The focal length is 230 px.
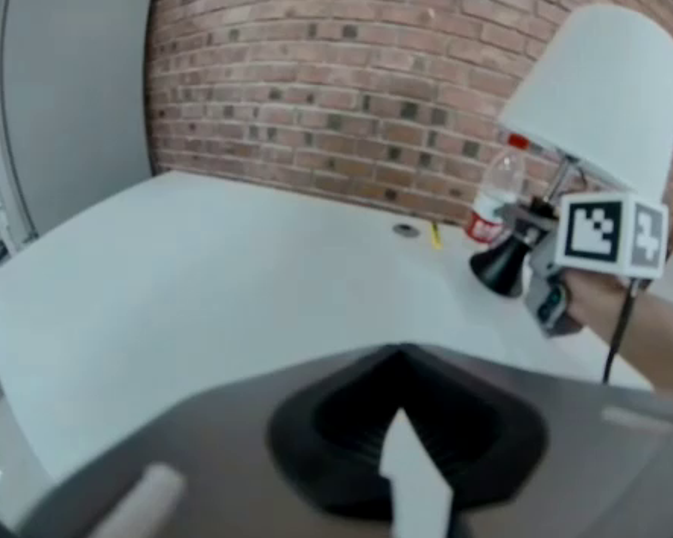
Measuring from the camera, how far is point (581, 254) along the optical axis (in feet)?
0.37

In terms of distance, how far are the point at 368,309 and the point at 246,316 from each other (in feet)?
0.48

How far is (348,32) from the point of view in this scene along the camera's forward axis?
0.38 meters

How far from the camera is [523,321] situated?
257 mm

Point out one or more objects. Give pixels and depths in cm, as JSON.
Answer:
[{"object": "red brick wall", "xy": [336, 26], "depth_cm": 38.2}]

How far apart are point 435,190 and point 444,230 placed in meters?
0.18

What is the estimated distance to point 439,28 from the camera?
308 mm

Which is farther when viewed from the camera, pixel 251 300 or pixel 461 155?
pixel 461 155

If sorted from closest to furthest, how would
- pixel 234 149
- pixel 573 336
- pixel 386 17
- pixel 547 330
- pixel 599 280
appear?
pixel 599 280
pixel 547 330
pixel 573 336
pixel 386 17
pixel 234 149

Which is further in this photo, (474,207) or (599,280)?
(474,207)

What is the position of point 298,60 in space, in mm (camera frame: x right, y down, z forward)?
(-132, -529, 462)

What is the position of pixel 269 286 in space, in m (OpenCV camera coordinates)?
(-0.089, 0.024, 0.316)

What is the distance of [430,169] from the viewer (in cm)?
52.3

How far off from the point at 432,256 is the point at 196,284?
364 mm

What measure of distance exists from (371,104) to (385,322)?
515mm

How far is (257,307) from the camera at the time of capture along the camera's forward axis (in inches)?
11.35

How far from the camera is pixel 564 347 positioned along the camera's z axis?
8.41 inches

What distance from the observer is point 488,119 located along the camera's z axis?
394 mm
